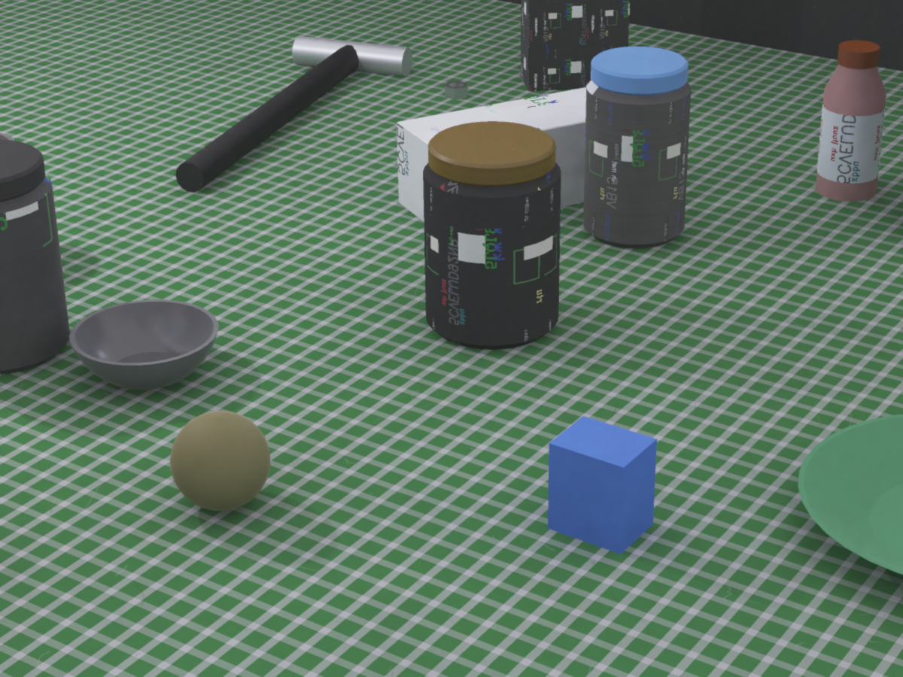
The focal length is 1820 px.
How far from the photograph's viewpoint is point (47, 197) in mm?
1134

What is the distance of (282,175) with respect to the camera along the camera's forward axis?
146.1cm

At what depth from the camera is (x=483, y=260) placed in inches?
45.19

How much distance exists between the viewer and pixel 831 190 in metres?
1.401

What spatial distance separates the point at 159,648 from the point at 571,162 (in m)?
0.609

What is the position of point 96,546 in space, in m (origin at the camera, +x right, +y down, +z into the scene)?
(-0.191, 0.112, 0.980)

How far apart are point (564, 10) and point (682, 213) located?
0.349m

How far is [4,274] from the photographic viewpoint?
1.124 meters

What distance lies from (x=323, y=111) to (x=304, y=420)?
21.77 inches

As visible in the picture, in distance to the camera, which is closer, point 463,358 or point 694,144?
point 463,358

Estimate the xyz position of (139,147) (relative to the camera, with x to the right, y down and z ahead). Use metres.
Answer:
(-0.261, -0.160, 1.522)

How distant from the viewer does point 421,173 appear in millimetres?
1356

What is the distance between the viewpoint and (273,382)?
3.758ft

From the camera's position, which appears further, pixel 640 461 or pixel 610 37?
pixel 610 37

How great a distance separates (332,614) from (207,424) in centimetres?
13.5

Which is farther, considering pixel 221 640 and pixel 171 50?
pixel 171 50

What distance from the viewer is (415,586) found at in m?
0.943
